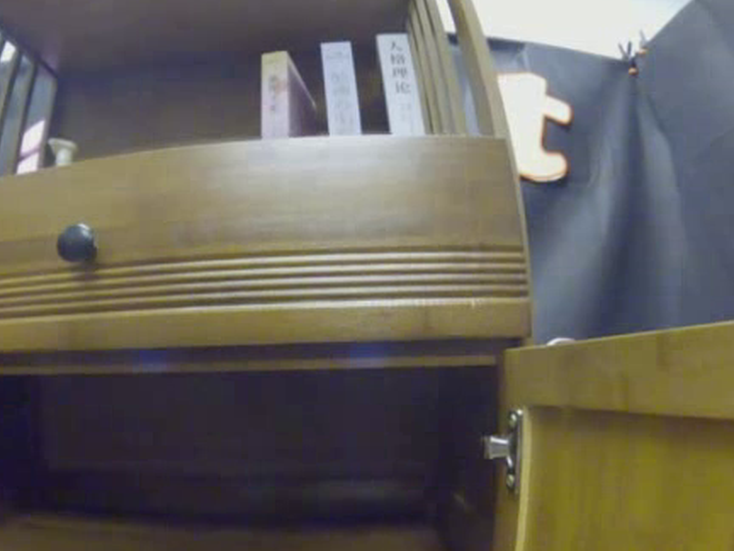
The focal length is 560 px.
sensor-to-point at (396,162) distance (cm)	34.5
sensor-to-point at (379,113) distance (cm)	69.2
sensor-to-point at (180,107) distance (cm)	76.8
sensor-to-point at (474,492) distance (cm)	39.8
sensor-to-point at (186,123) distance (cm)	76.2
